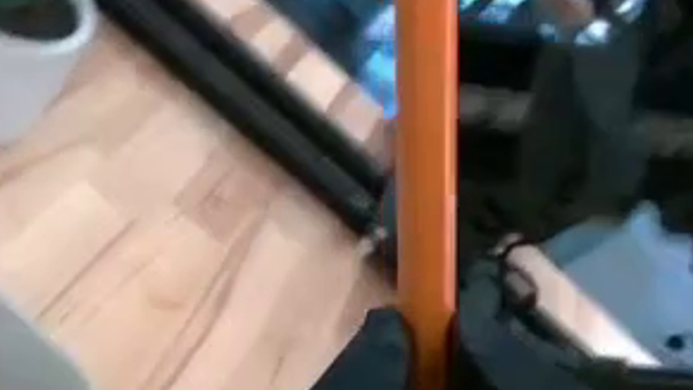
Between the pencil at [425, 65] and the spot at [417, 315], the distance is 3 centimeters.
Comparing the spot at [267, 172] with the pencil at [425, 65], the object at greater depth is the spot at [267, 172].
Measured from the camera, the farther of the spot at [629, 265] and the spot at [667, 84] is the spot at [629, 265].
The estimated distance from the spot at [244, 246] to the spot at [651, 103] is 30 centimeters.
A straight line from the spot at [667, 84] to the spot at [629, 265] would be 326 centimeters long.
